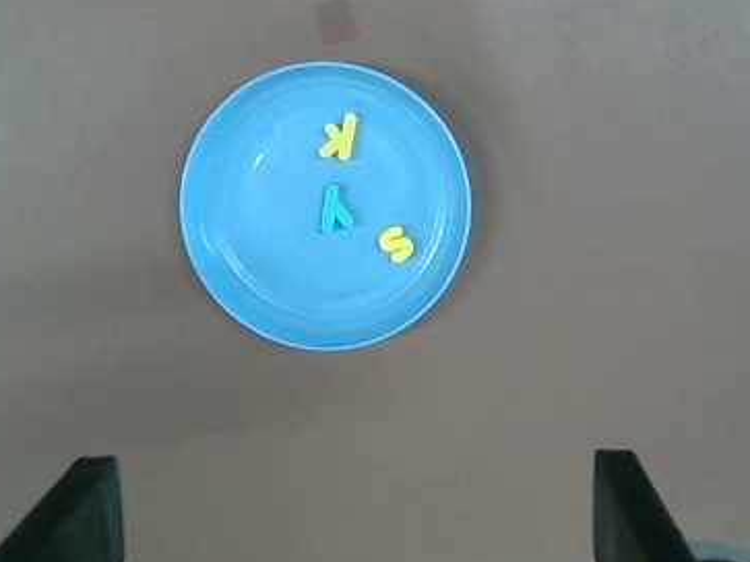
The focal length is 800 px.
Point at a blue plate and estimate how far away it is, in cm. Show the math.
Location: (315, 282)
Opposite edges: (180, 206), (470, 206)
Apparent size = 470 - 180 = 290 px
Physical size ≈ 19.8 cm
Depth = focal length * physical size / apparent size = 800 * 19.8 / 290 = 54.6 cm
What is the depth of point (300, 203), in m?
0.562
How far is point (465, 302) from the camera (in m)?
0.573
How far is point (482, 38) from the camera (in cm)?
55.8
